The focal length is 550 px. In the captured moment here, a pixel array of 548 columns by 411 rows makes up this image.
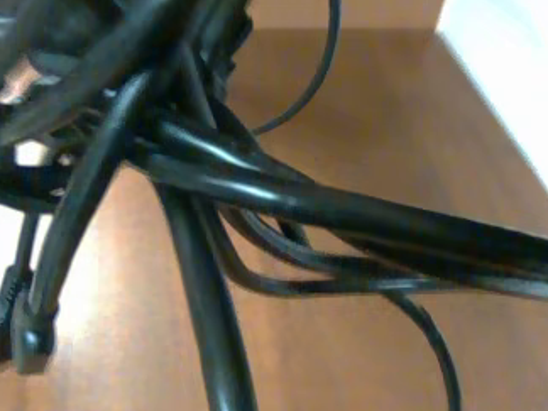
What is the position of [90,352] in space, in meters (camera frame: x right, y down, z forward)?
(-0.182, 0.146, 0.530)

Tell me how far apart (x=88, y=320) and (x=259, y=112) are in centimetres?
41.9

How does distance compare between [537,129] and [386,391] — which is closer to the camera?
[386,391]

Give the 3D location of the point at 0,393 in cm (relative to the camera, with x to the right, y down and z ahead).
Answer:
(-25.5, 17.5, 49.1)

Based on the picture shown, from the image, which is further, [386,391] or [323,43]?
[323,43]

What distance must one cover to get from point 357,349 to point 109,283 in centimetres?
27.7

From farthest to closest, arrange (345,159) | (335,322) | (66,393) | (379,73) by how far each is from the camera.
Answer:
(379,73) → (345,159) → (335,322) → (66,393)

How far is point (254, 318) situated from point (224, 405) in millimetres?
512

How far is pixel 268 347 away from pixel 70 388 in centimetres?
19.6

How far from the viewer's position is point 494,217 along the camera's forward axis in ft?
2.40

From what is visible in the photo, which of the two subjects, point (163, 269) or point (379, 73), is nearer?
point (163, 269)

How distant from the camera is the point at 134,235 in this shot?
64.4 centimetres

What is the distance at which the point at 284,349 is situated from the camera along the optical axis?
0.56 m

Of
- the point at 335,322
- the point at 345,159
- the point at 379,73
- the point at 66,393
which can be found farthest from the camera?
the point at 379,73

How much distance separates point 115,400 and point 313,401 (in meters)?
0.19

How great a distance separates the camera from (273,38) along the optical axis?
1.00 metres

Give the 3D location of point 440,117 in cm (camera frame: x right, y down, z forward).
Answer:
(26.0, -13.7, 88.0)

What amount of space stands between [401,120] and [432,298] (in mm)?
335

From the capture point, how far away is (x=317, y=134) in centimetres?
81.7

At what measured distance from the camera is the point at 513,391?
0.55m

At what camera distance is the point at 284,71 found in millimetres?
926

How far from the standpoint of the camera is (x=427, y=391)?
0.54 metres

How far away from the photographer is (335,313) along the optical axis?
1.951 ft
